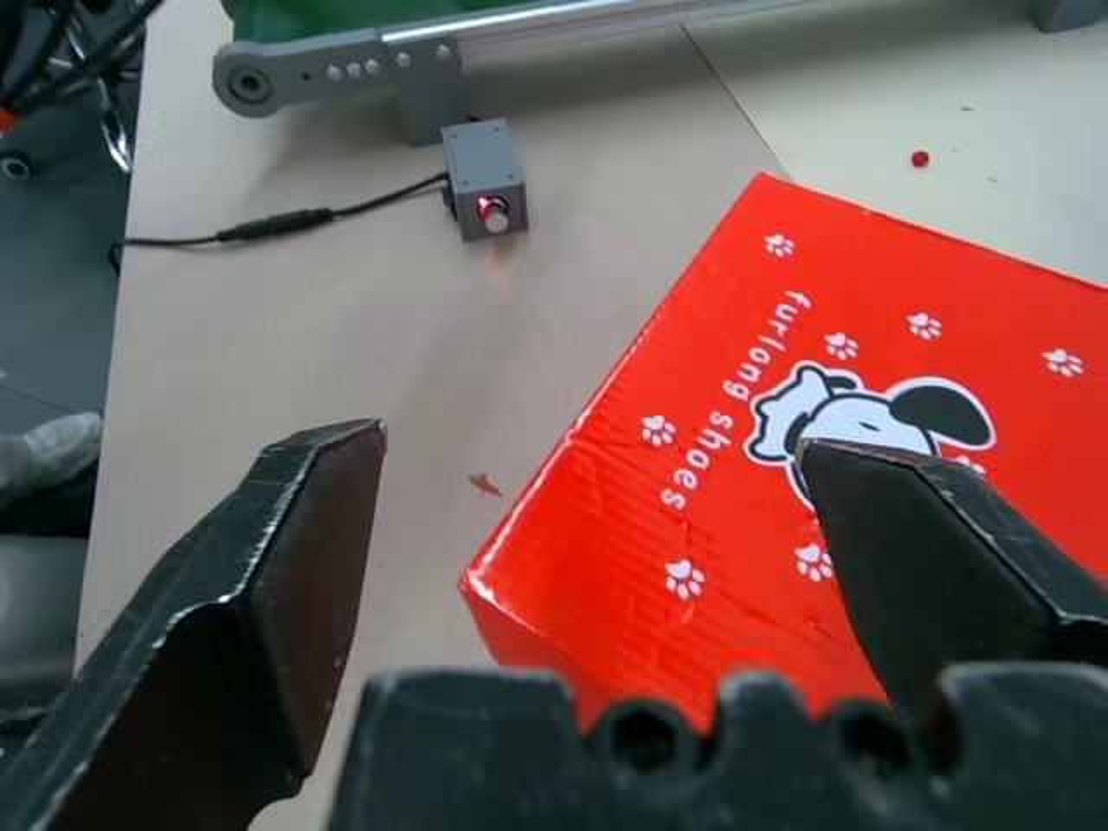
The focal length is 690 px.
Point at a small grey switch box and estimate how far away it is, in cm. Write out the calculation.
Position in the image: (485, 175)
Edges: (449, 184), (523, 173)
Apparent span = sqrt((523 - 449)^2 + (184 - 173)^2) = 75 px
Physical span: about 3.9 cm
Depth = focal length * physical span / apparent span = 690 * 3.9 / 75 = 35.9 cm
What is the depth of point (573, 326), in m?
0.344
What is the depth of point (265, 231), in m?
0.380
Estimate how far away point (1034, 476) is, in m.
0.195
